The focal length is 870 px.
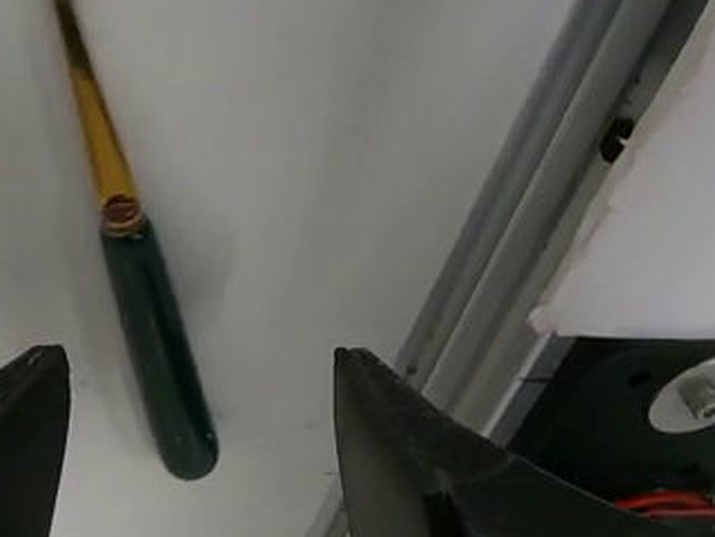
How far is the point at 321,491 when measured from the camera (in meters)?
0.247

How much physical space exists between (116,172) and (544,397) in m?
0.138

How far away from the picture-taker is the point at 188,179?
0.527 ft

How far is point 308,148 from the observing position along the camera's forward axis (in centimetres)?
16.3

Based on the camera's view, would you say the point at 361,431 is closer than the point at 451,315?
Yes

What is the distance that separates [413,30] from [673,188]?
0.235ft

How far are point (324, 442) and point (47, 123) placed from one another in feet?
0.392

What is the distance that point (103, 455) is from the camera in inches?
8.36

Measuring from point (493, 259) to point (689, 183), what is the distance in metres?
0.042

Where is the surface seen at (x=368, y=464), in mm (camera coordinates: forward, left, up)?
(115, -1, -25)

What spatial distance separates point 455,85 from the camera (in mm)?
162

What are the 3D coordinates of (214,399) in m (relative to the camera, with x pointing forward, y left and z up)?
(0.207, 0.034, -0.032)

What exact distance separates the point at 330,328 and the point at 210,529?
0.085 meters

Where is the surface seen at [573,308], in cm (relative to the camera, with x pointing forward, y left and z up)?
(21.1, -4.9, -0.9)

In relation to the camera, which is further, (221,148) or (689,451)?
(689,451)

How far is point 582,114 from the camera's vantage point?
0.576 feet

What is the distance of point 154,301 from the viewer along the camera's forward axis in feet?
0.562

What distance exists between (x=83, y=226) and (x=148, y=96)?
0.031 meters

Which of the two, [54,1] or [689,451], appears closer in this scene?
[54,1]

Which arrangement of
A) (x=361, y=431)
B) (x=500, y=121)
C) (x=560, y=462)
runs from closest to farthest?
1. (x=361, y=431)
2. (x=500, y=121)
3. (x=560, y=462)

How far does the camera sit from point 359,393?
0.121 meters

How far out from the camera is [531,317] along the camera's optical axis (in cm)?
21.3

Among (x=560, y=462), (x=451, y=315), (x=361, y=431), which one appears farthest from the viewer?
(x=560, y=462)
